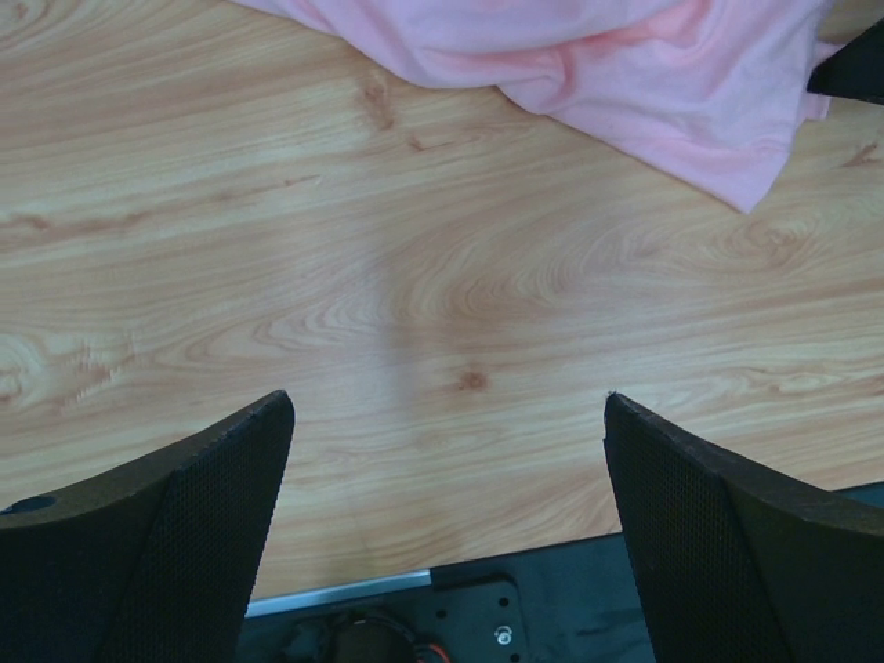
gripper advance needed to reach the pink cloth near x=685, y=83 (mm):
222
L/R of the pink cloth w.r.t. gripper:
right
